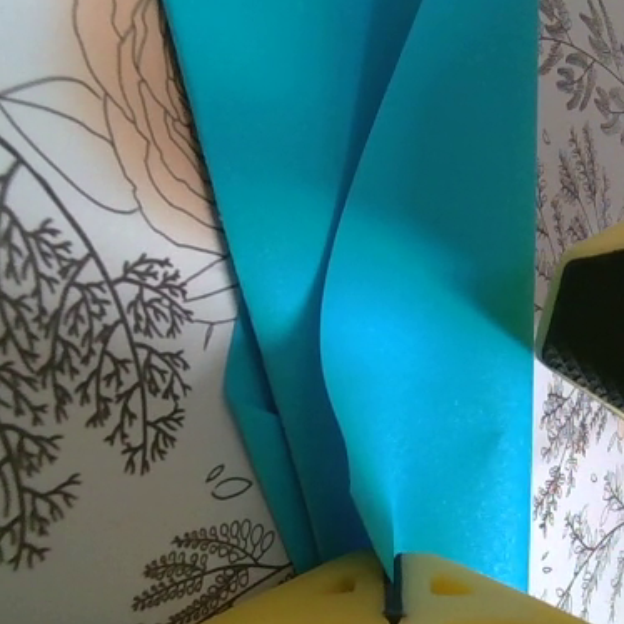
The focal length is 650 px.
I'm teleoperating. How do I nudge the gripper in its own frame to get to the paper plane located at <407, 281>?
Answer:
0.2 centimeters right / 4.1 centimeters up / 1.6 centimeters forward
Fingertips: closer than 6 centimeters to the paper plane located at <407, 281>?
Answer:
Yes
